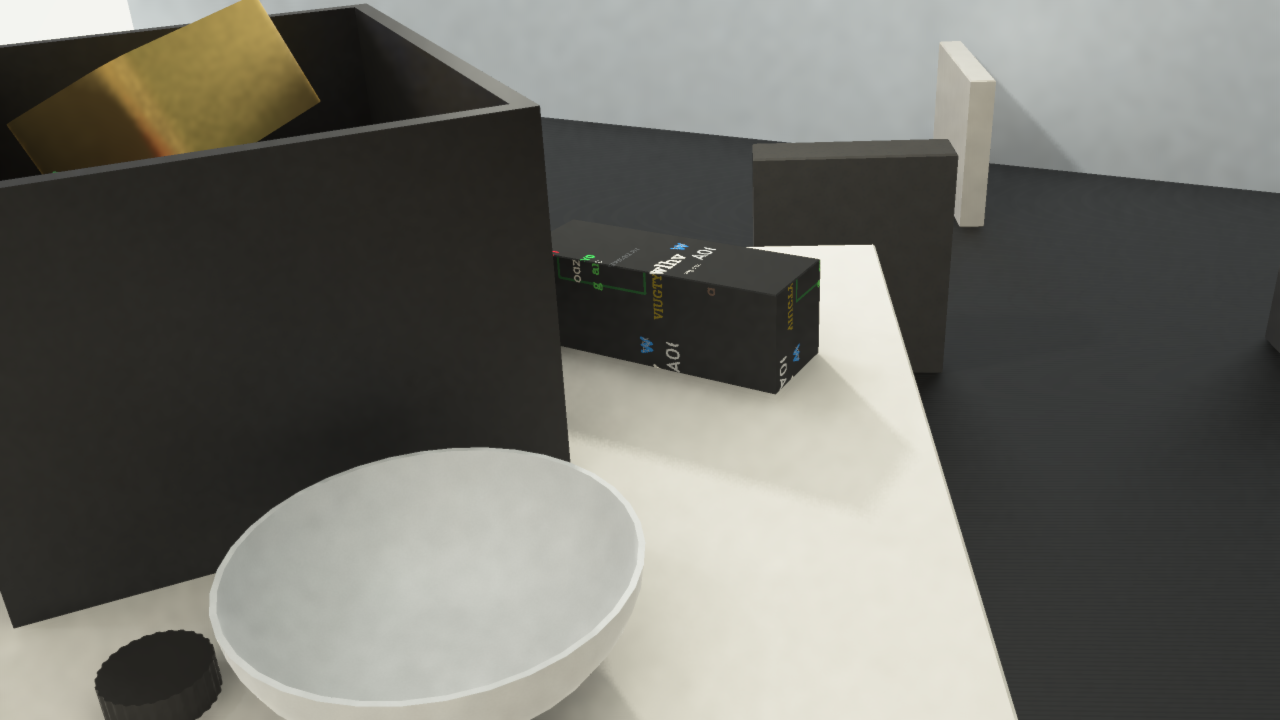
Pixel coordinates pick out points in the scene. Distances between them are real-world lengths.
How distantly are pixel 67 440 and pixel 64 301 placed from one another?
7.1 cm

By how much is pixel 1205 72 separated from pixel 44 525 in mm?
3619

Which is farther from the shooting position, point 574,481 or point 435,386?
point 435,386

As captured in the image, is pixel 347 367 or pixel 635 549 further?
pixel 347 367

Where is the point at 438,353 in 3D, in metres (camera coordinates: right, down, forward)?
(-0.107, -0.003, 0.623)

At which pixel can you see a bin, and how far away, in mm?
(173, 96), 716 mm

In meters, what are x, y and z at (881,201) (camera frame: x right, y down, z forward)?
(0.493, -0.323, 2.383)

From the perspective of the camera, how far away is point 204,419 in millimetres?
583

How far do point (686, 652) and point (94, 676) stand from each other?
27.8cm

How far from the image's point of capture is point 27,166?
2.811 ft

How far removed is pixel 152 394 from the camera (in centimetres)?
56.7

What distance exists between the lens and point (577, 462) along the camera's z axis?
70.2 cm

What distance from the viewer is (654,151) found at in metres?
4.209

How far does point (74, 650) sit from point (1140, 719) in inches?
57.11

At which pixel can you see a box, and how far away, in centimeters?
[686, 304], 77.6 centimeters

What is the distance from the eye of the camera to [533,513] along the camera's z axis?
1.951 ft

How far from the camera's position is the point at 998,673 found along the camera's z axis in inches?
20.51

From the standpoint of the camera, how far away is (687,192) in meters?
3.765

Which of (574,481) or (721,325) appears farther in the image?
(721,325)
